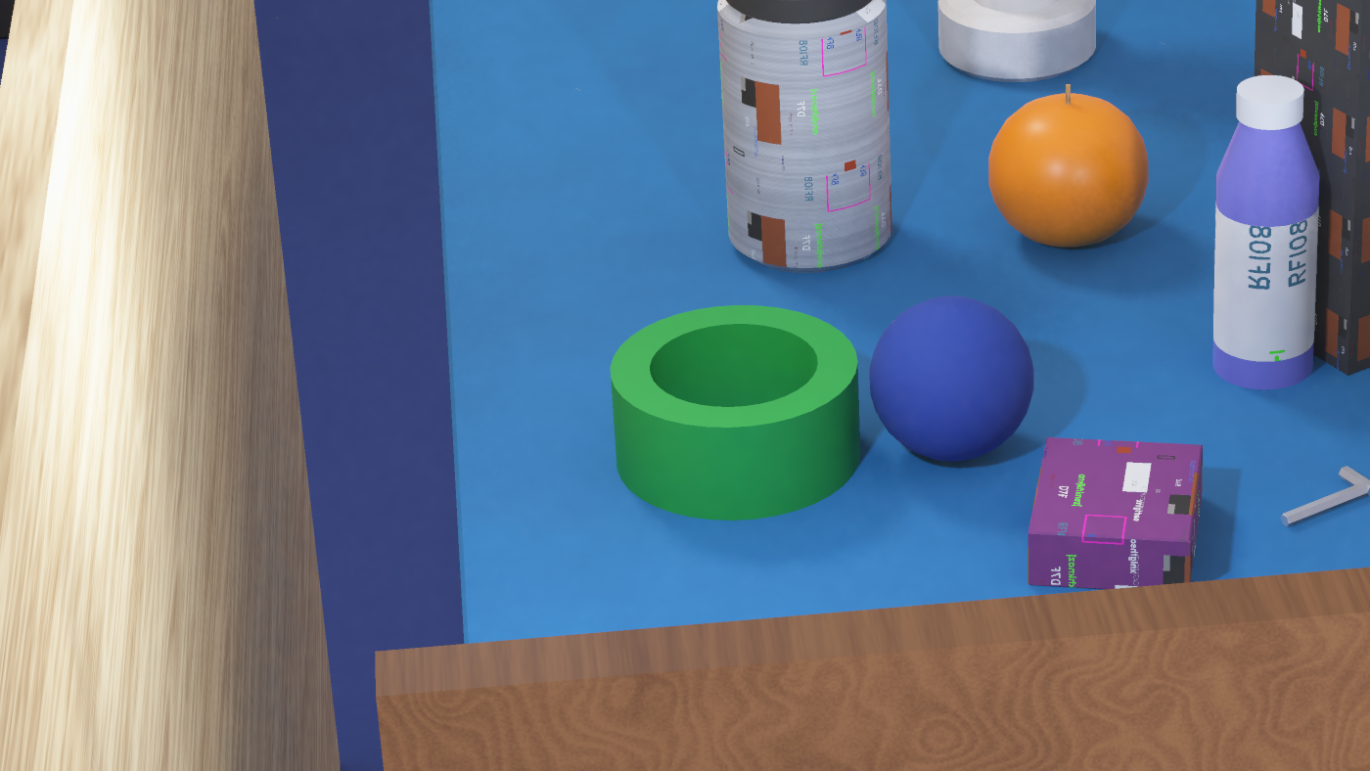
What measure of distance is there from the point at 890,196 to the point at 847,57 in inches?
3.76

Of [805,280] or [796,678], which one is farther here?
[805,280]

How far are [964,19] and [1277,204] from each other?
0.379 m

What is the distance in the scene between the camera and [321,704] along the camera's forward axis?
2.494 metres

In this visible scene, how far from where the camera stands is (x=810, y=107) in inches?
74.80

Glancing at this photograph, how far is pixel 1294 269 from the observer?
1801 mm

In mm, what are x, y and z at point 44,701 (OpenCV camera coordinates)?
(-178, 88, 1095)

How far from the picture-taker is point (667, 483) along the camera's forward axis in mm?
1755

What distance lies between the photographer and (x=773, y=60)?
1.891 m

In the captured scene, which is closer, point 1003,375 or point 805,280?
point 1003,375

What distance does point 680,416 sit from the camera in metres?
1.740

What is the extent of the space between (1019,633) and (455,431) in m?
0.885

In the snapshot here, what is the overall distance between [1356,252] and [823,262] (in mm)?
276

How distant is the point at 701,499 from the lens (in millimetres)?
1751

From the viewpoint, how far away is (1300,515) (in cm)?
172.6

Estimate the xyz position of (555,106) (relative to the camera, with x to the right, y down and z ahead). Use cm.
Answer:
(-7.0, -15.1, 213.2)

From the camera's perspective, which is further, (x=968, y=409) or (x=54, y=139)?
(x=968, y=409)
